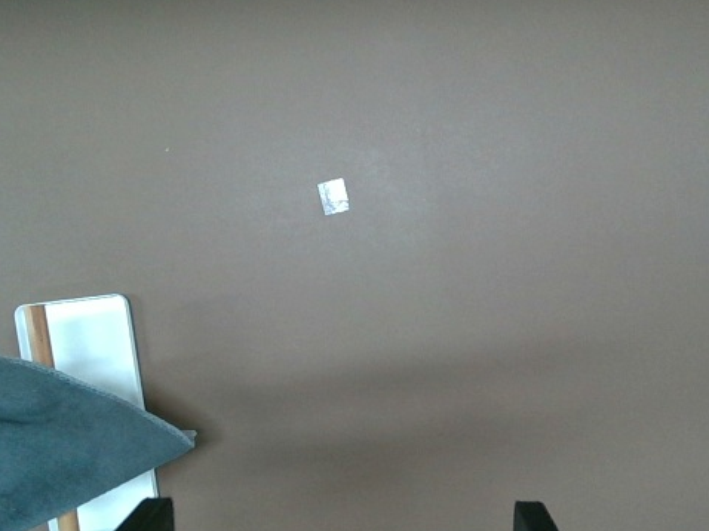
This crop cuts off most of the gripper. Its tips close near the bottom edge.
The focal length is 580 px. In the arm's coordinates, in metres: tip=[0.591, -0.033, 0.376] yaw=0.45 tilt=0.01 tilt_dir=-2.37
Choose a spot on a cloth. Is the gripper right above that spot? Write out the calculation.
Cloth: pixel (37, 442)
Where the gripper would land: (377, 322)
Gap right in the image ≈ -0.254 m
Gap up in the image ≈ -0.067 m
Image right, in the arm's axes = (cos(yaw), sin(yaw)) = (cos(0.45), sin(0.45)) = (0.900, 0.435)
Image up, in the arm's axes = (-sin(yaw), cos(yaw)) = (-0.435, 0.900)
Move = gap right × image right + gap up × image up = -0.254 × (0.900, 0.435) + (-0.067) × (-0.435, 0.900) = (-0.199, -0.171) m
Goal = tip + move = (0.591, -0.033) + (-0.199, -0.171) = (0.392, -0.204) m
Length of the move = √((-0.199)² + (-0.171)²) = 0.262 m
Lined up (within 0.02 m)? 0.262 ≥ 0.02, so no
